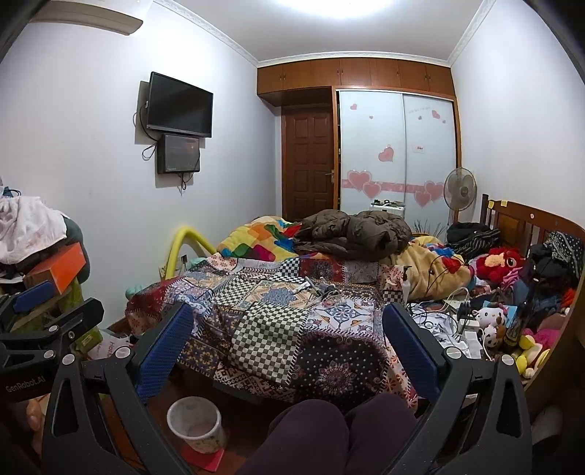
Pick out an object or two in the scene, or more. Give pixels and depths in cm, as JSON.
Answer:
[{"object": "patchwork blanket", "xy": [278, 322], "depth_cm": 63.3}]

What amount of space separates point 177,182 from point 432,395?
1.813 meters

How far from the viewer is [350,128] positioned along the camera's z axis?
2.275 m

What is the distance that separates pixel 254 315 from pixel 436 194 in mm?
2484

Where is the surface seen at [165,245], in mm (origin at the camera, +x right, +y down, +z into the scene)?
(-890, 27, 1506)

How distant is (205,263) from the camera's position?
109.9 centimetres

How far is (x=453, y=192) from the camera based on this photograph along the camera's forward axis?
1.627m

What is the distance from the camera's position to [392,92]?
197.8cm

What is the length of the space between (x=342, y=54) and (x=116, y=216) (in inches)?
113.47

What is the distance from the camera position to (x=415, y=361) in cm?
8.0

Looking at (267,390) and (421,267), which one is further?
(421,267)

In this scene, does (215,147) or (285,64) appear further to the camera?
(285,64)

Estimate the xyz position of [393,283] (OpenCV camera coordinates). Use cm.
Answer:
(42.1, 16.2, 79.5)

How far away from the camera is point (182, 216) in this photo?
1.650 m

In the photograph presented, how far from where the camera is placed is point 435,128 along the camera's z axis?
6.359 ft

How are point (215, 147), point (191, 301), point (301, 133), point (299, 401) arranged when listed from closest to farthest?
point (299, 401) < point (191, 301) < point (215, 147) < point (301, 133)

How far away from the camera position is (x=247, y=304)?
732 millimetres

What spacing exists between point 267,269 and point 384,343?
0.677 metres
